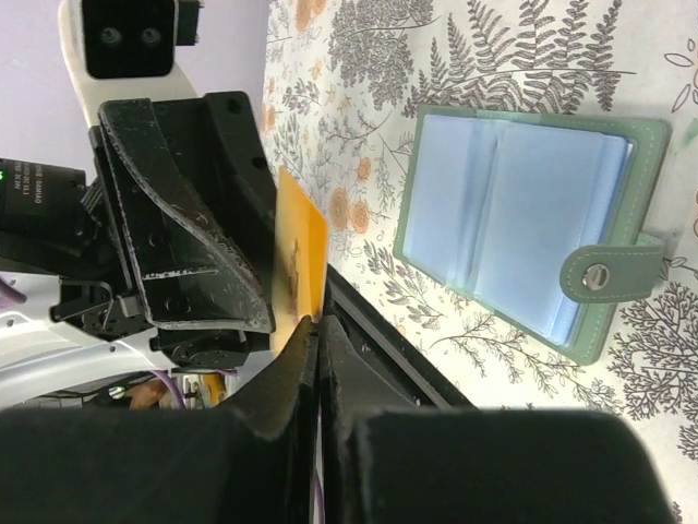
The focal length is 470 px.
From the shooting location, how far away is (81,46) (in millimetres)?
203

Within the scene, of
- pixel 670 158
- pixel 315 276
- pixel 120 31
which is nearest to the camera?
pixel 315 276

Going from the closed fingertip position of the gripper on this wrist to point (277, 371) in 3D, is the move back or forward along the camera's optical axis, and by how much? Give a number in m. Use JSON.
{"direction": "back", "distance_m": 0.053}

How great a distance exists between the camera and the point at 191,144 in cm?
21.9

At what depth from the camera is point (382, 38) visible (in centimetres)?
35.2

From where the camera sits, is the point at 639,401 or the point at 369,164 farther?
the point at 369,164

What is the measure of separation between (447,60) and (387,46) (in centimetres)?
7.4

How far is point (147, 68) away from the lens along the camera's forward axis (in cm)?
22.4

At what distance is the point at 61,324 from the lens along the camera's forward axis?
1.083ft

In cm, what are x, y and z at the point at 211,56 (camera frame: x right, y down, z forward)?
(-19.3, -28.7, 64.9)

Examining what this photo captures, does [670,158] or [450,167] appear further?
[450,167]

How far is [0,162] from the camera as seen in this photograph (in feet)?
0.815

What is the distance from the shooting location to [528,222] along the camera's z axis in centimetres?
22.8

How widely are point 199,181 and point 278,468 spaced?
19.4 cm

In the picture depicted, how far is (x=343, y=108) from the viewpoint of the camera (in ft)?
1.359

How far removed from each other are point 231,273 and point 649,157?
16.4 cm

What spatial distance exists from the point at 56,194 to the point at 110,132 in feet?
0.312

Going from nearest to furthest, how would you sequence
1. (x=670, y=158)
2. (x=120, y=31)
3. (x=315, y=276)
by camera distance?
(x=315, y=276) < (x=670, y=158) < (x=120, y=31)

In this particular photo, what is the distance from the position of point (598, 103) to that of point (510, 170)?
0.151 ft

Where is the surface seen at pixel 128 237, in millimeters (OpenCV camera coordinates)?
(-100, -11, 208)

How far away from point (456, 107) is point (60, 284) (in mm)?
295

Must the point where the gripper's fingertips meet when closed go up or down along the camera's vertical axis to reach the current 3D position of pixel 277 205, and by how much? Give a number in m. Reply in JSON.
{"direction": "up", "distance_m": 0.041}

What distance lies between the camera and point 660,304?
18.8cm

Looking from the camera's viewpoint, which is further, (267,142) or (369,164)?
(267,142)

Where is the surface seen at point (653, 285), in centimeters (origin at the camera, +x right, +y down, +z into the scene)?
(11.5, 0.9, 18.4)

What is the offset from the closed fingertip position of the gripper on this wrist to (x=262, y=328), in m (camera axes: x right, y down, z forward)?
(-0.022, 0.004, 0.019)

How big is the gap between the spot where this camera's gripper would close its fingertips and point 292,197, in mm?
44
